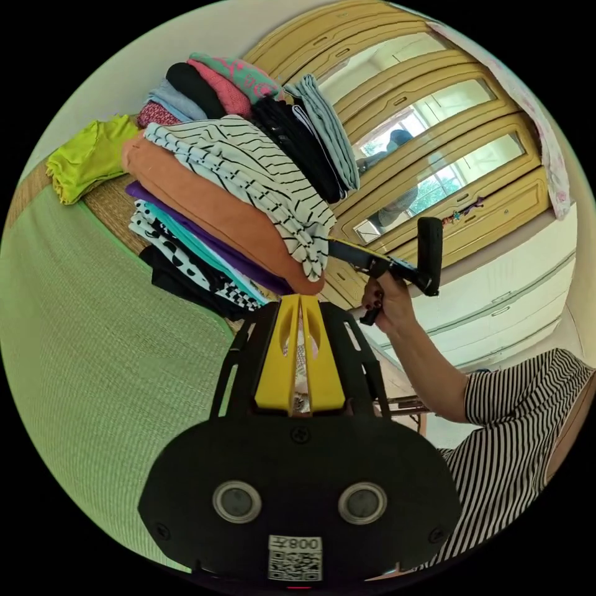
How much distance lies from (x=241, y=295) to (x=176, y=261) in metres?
0.224

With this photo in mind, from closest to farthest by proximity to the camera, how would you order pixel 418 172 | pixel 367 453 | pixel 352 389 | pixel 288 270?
pixel 367 453 → pixel 352 389 → pixel 288 270 → pixel 418 172

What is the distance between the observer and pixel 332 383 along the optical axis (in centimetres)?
7.0

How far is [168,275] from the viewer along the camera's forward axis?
0.418m

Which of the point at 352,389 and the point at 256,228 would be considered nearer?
the point at 352,389

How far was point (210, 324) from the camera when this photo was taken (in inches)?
19.06

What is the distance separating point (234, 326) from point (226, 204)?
1.139ft

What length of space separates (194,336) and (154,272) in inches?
8.71

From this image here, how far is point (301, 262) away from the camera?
430 millimetres

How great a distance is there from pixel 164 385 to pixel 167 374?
0.031m

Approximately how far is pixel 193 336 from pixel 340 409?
496 mm

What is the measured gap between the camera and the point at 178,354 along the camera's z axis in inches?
15.56

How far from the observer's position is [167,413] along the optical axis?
315 mm

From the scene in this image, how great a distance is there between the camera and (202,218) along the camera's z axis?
1.056ft

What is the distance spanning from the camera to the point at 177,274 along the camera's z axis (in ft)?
1.424

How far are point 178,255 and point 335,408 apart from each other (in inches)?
21.48

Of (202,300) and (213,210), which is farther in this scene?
(202,300)

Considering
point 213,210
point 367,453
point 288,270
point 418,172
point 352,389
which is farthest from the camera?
point 418,172

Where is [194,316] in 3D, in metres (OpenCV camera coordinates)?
(-0.309, 0.038, 0.456)

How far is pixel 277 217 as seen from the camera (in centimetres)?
36.4

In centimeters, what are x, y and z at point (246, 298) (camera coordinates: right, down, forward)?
(-15.5, -1.6, 49.6)

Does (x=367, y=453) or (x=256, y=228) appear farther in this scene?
(x=256, y=228)

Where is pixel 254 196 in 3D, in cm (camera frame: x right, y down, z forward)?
(-9.8, -23.0, 32.9)
